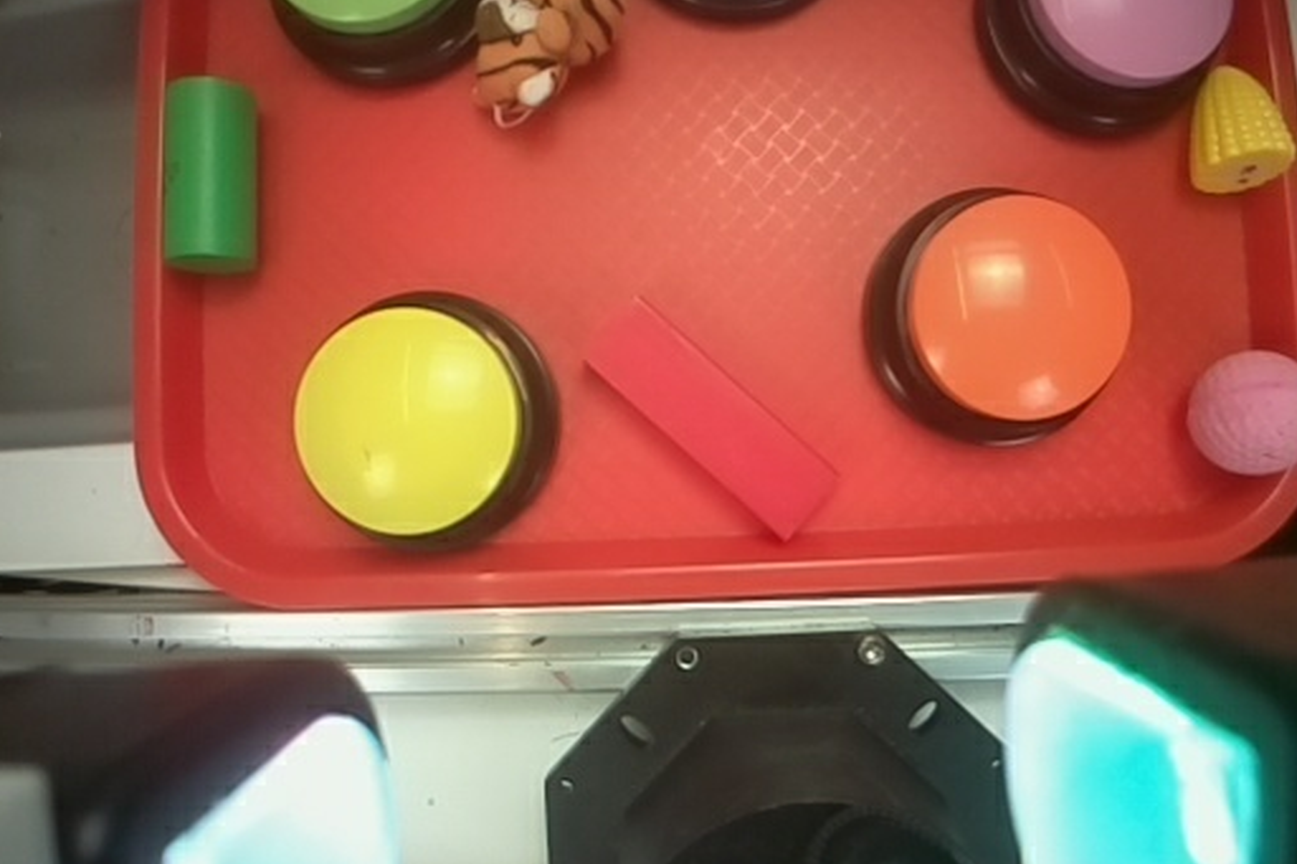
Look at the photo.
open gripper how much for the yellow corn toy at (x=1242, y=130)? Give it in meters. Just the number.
0.032
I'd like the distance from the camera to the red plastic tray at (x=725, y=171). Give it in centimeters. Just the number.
29.7
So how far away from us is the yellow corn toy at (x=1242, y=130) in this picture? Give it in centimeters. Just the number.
27.5
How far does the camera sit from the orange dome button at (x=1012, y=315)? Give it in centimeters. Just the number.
26.1
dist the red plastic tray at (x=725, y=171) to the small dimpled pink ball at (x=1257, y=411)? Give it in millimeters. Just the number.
194
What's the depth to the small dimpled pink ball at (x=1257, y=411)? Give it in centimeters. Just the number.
26.0
